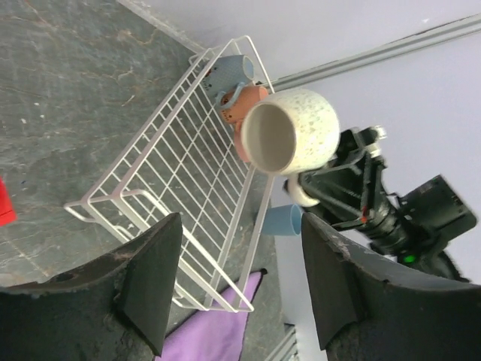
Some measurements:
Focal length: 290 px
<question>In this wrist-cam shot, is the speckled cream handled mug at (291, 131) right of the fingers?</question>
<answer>yes</answer>
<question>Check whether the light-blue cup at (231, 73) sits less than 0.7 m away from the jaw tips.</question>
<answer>yes</answer>
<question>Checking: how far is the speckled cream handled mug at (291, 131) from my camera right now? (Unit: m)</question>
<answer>roughly 0.298 m</answer>
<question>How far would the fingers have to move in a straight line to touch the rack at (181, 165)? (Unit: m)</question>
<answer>roughly 0.380 m</answer>
